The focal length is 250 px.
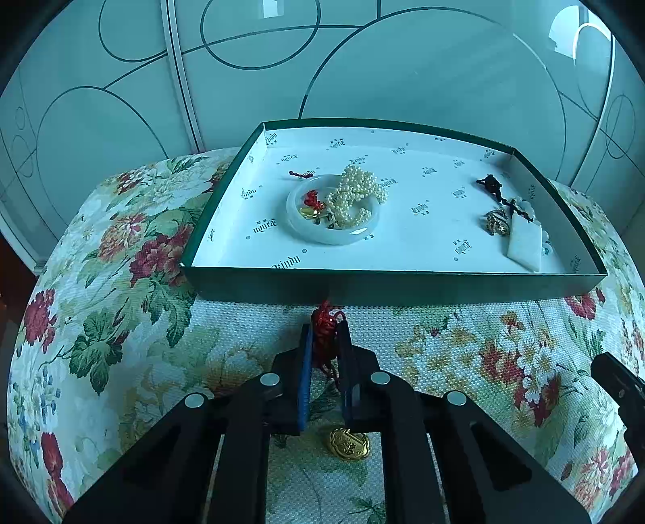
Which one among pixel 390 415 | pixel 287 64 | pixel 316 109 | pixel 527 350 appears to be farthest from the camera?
pixel 316 109

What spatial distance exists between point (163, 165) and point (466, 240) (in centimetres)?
37.4

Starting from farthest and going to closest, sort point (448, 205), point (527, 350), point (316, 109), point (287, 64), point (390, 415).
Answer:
point (316, 109)
point (287, 64)
point (448, 205)
point (527, 350)
point (390, 415)

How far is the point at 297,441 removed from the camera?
0.10 m

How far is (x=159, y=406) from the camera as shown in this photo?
10.1cm

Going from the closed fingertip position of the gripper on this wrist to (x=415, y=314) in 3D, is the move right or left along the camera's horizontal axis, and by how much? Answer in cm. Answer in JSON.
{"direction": "right", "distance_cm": 5.3}

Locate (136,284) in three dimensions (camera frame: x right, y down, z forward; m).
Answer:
(-0.147, 0.012, 0.151)

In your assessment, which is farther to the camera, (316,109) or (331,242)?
(316,109)

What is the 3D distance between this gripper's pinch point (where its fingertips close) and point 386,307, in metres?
0.04

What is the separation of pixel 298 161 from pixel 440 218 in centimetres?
15.2

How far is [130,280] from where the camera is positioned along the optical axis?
0.15m

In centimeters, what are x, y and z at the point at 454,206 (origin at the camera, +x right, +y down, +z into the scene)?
(11.7, -5.7, 19.7)

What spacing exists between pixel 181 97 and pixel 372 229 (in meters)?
0.33

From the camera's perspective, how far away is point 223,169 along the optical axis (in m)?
0.24

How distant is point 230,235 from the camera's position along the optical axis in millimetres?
175

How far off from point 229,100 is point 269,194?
0.19 m

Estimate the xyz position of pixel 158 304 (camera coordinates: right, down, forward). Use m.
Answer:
(-0.115, 0.024, 0.142)

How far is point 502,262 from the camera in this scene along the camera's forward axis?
0.521ft

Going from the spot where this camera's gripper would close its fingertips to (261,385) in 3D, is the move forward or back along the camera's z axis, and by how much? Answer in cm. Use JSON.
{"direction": "back", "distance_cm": 5.7}

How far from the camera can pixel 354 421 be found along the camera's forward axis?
6.6cm

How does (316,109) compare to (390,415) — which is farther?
(316,109)

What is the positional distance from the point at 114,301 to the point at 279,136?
23.9 centimetres

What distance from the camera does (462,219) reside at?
18.7 centimetres

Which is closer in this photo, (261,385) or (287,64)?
(261,385)

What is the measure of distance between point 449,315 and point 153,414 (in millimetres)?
187

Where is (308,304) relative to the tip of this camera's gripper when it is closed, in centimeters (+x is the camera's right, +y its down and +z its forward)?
(-1.0, -1.5, 0.9)

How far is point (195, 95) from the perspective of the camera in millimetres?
245
